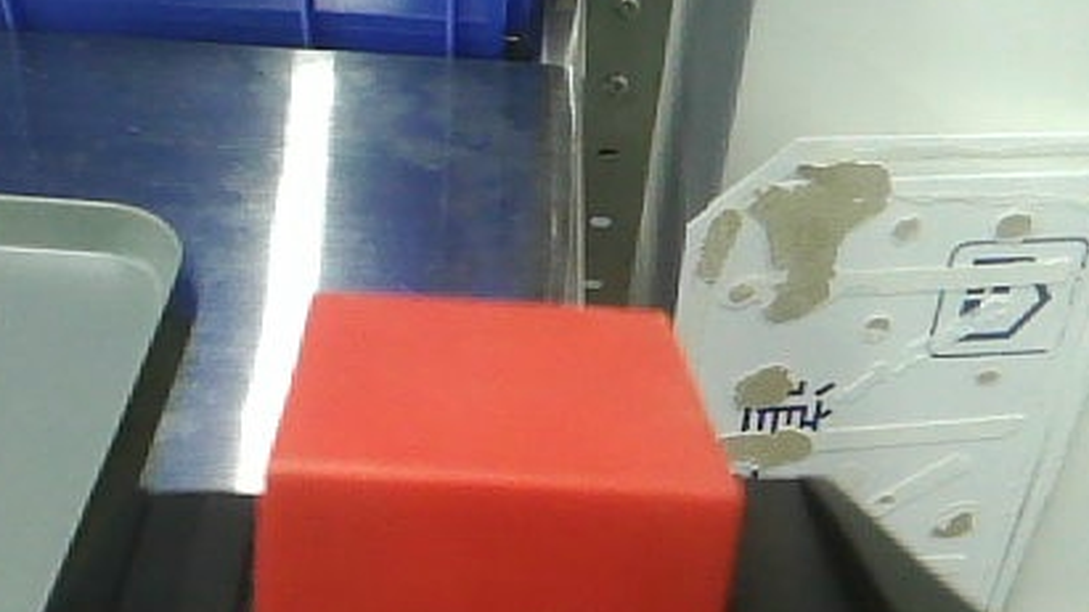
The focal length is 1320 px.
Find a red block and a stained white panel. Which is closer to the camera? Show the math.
Red block: at (496, 584), depth ≈ 9.1 cm
Stained white panel: at (923, 316), depth ≈ 90.5 cm
Comparison: 9.1 < 90.5
Closer to the camera: red block
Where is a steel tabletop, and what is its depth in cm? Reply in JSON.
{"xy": [290, 157], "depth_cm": 51.7}
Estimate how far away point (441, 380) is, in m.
0.103
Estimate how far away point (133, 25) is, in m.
0.600
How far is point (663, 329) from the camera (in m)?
0.119
